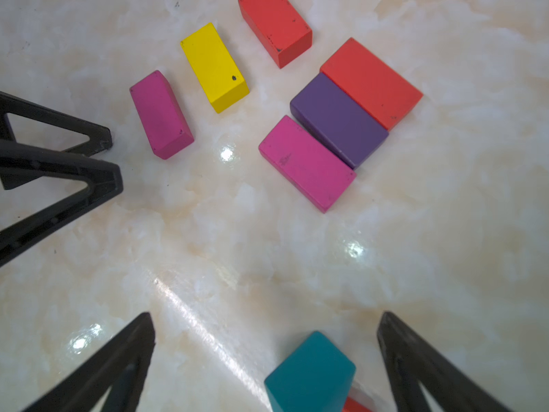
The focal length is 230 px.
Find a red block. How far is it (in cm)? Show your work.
Location: (356, 70)
Opposite edges: (336, 51), (407, 113)
Apparent size = √((407 − 336)² + (113 − 51)²) = 94 px
Real size ≈ 6.0 cm
Depth = focal length × real size / apparent size = 230 × 6.0 / 94 = 14.7 cm
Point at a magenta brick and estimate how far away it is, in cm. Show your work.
Location: (157, 106)
Opposite edges: (143, 78), (176, 152)
Apparent size = √((176 − 143)² + (152 − 78)²) = 81 px
Real size ≈ 6.1 cm
Depth = focal length × real size / apparent size = 230 × 6.1 / 81 = 17.3 cm
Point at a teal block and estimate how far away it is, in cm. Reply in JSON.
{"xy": [308, 385], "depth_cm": 11.7}
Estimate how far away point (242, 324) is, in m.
0.150
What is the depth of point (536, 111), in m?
0.141
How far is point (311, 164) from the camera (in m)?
0.145
